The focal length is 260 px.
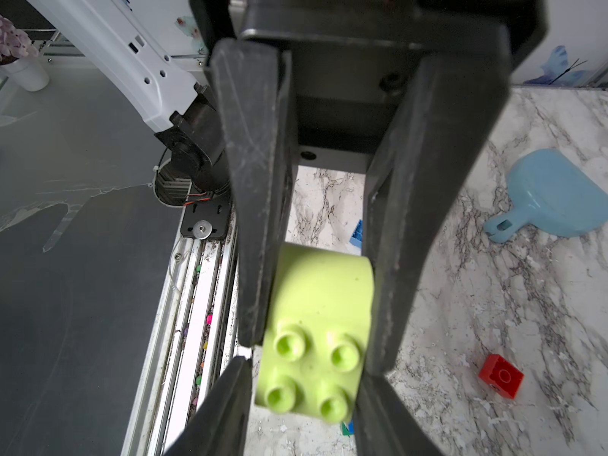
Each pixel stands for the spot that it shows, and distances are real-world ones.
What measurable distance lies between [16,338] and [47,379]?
7.7cm

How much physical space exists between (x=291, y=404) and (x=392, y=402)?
29 millimetres

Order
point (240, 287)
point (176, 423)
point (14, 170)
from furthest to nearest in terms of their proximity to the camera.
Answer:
point (14, 170)
point (176, 423)
point (240, 287)

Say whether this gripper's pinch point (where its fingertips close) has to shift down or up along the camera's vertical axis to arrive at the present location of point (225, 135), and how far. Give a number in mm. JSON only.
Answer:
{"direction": "up", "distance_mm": 71}

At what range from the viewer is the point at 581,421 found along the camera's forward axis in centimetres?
31.6

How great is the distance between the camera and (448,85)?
0.057 metres

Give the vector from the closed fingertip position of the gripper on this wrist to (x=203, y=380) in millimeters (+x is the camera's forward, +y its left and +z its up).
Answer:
(225, 125, -131)

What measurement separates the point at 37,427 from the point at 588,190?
0.824 meters

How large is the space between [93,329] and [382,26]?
45.2cm

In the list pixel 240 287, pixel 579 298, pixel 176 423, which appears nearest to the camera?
pixel 240 287

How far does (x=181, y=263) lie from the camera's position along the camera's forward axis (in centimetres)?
37.5

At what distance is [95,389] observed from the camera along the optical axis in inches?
12.34

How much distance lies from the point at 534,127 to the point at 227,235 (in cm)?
58.0

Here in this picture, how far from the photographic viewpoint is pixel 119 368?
1.059 feet

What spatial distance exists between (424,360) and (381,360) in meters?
0.318

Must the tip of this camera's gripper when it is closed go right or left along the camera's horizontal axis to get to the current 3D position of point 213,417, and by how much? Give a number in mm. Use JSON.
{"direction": "left", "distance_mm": 19}

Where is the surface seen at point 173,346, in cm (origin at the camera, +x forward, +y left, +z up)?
(33.4, 17.4, -14.8)

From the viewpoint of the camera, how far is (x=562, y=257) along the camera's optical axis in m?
0.393

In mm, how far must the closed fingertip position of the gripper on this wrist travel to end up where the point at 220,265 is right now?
312

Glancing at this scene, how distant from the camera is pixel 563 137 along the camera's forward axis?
0.478 meters

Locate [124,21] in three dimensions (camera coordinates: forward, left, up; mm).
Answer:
(224, 164, 175)

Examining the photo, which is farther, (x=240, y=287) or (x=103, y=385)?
(x=103, y=385)

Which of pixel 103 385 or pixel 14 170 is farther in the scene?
pixel 14 170

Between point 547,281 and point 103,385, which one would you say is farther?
point 547,281

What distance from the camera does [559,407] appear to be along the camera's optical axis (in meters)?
0.321

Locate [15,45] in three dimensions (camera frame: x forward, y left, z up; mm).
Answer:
(441, 528, 311)

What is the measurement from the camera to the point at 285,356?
0.245 feet
